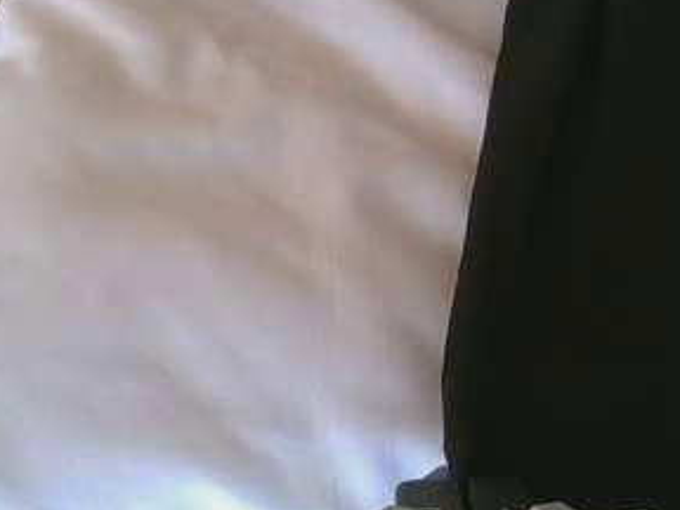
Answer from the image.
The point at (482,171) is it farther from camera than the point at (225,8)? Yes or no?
No

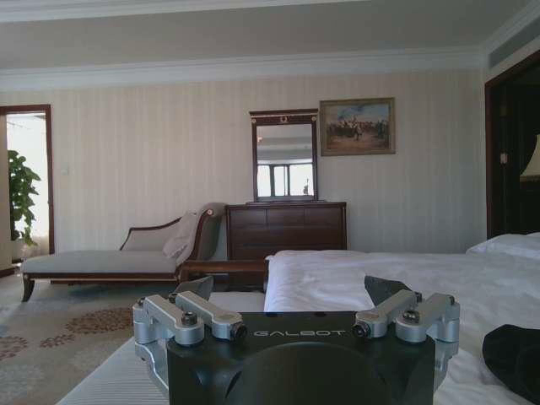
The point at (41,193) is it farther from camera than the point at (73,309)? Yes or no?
Yes

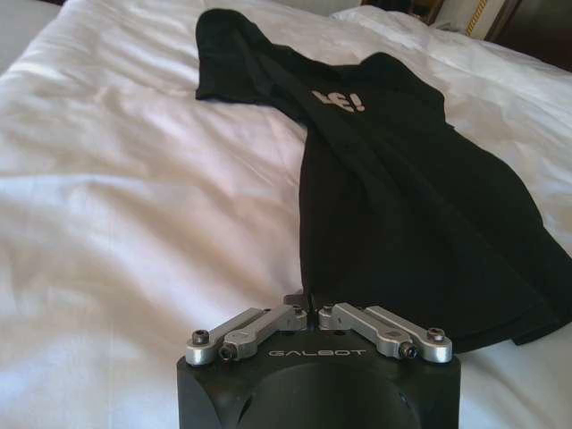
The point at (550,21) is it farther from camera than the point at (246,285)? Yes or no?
Yes

